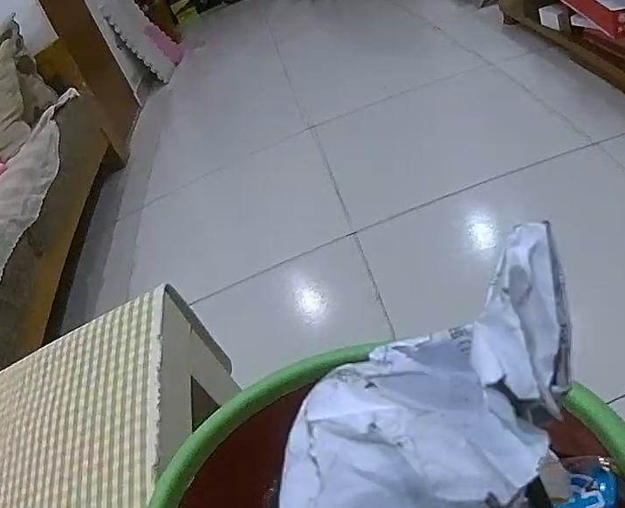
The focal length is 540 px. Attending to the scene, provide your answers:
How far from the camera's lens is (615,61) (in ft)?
3.73

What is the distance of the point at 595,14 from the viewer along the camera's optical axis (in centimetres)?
105.8

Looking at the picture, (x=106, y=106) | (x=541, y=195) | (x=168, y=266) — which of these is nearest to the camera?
(x=541, y=195)

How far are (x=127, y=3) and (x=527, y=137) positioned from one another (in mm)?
2532

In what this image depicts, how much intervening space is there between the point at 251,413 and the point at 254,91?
6.234 feet

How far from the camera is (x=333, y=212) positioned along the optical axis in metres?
1.20

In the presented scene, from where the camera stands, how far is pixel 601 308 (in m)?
0.75

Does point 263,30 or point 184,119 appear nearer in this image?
point 184,119

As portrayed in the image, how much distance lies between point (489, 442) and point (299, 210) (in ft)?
3.90

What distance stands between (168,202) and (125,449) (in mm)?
1331

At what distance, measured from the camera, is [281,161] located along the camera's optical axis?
147.9cm

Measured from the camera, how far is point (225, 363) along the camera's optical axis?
50.4cm

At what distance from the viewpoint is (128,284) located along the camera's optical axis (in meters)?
1.32

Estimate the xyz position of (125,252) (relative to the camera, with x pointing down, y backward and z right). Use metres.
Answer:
(-0.017, -1.456, -0.529)

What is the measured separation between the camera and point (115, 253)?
58.21 inches

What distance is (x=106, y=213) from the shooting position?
5.644 feet

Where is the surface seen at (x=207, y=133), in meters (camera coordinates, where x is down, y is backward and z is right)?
(-0.429, -1.859, -0.379)

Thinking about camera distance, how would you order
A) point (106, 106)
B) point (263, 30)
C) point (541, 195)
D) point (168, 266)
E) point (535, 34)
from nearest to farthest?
point (541, 195)
point (168, 266)
point (535, 34)
point (106, 106)
point (263, 30)

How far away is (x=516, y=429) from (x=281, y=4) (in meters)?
3.47

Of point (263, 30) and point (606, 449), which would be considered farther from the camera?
point (263, 30)

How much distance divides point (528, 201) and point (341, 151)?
55.5 cm

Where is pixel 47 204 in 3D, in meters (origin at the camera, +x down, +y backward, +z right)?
(-0.150, -1.289, -0.698)

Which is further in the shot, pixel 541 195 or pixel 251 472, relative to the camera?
pixel 541 195
